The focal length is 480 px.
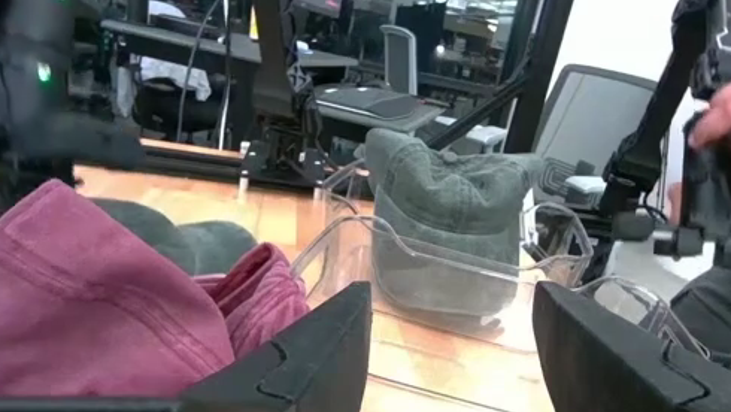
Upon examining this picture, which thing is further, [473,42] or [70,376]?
[473,42]

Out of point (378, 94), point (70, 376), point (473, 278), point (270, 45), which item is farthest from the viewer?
point (378, 94)

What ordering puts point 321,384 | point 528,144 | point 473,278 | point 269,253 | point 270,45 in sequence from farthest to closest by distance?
1. point 528,144
2. point 270,45
3. point 473,278
4. point 269,253
5. point 321,384

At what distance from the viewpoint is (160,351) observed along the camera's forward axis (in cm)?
22.0

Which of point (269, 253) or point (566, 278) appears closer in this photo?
point (269, 253)

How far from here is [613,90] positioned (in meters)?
1.864

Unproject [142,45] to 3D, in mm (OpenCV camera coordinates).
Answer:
(-528, -382, 1210)

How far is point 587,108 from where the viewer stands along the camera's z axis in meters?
1.962

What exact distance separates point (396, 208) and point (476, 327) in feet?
0.440

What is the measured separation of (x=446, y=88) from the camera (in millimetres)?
3924

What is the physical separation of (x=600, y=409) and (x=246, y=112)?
116.3 cm

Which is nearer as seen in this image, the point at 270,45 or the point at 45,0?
the point at 45,0

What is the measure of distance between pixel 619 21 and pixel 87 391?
11.502 feet

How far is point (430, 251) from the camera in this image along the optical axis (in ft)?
1.350

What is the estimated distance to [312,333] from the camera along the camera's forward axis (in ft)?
0.251

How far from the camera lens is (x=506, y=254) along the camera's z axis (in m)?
0.435

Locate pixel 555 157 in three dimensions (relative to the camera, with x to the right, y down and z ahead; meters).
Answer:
(0.851, -0.217, 2.089)

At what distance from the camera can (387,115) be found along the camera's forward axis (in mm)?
1150

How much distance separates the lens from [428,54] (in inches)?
150.83

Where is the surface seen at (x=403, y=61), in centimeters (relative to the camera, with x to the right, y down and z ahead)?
(17.1, -63.1, 212.6)

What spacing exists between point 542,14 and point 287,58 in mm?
391

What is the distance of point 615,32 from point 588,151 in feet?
4.972

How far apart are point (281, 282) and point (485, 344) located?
24.4 centimetres
